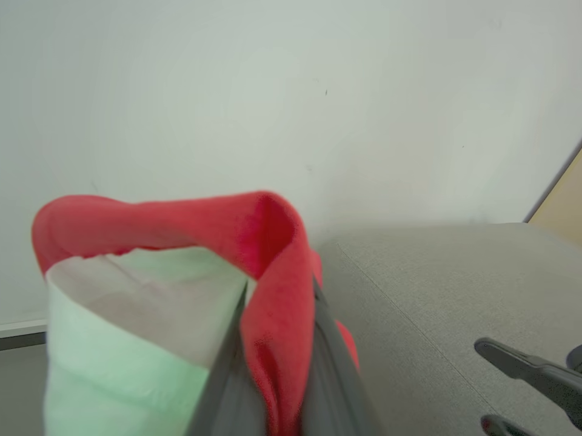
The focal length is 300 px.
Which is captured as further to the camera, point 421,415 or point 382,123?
point 382,123

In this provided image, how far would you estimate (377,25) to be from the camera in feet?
1.958

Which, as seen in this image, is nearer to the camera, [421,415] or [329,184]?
[421,415]

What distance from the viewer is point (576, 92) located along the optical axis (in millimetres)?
1096

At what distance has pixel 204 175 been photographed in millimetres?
580

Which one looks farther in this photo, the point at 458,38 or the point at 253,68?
the point at 458,38

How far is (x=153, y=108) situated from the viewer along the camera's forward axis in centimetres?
47.6

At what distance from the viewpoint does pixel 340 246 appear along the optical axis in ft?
2.159

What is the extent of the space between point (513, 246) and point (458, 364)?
479mm

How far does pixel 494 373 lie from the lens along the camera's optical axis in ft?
1.396

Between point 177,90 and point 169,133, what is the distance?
0.236 ft

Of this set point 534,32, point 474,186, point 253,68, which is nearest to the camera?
point 253,68

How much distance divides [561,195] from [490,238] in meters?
0.798

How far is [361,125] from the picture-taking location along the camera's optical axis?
27.87 inches

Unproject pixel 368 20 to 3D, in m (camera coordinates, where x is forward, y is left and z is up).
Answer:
(0.583, -0.148, 0.379)

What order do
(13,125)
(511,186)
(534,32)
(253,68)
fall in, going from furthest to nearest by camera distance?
(511,186) → (534,32) → (253,68) → (13,125)

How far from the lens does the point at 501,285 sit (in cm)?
60.0

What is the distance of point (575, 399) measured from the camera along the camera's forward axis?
0.152 m

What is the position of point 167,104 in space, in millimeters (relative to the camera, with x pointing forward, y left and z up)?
(484, 204, 189)

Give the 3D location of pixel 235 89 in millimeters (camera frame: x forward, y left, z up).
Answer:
(528, 99, 227)

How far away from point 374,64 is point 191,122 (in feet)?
1.314

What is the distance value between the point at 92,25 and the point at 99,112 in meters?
0.117

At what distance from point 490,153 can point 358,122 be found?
61.0 cm
